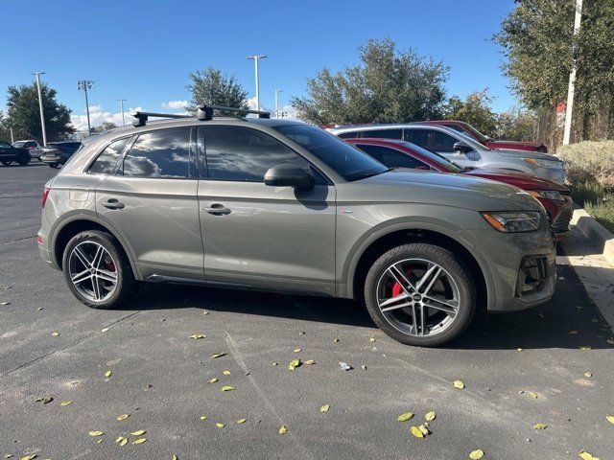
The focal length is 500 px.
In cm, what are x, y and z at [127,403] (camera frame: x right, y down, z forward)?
(-113, 110, 318)

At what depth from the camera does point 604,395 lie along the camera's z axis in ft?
10.3

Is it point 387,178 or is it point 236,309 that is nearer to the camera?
point 387,178

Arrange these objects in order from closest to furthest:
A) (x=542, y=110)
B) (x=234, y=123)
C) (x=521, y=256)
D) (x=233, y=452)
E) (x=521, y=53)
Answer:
(x=233, y=452), (x=521, y=256), (x=234, y=123), (x=521, y=53), (x=542, y=110)

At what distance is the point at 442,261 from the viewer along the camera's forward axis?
11.9ft

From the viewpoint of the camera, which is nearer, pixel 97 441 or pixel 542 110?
pixel 97 441

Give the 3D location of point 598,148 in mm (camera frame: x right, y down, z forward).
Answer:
(6927, -1951, 12008)

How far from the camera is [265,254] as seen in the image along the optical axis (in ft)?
13.5

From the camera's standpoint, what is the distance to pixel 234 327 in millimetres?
4363

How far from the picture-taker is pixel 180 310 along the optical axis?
189 inches

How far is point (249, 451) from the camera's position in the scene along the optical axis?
2680 mm

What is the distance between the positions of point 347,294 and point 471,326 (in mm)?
1140

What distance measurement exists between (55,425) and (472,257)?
2.95 metres

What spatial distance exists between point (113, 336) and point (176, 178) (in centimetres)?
144

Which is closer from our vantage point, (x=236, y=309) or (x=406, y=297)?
(x=406, y=297)

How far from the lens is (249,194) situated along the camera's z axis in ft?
13.4

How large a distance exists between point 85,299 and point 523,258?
3.94m

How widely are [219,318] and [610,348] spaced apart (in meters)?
3.18

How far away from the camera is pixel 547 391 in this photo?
3199mm

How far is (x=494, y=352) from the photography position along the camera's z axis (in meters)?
3.76

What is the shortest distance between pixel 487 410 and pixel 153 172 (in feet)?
10.8

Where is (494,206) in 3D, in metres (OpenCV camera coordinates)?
(1.35, -0.17, 3.63)

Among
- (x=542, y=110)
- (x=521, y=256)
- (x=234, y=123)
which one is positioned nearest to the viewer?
(x=521, y=256)
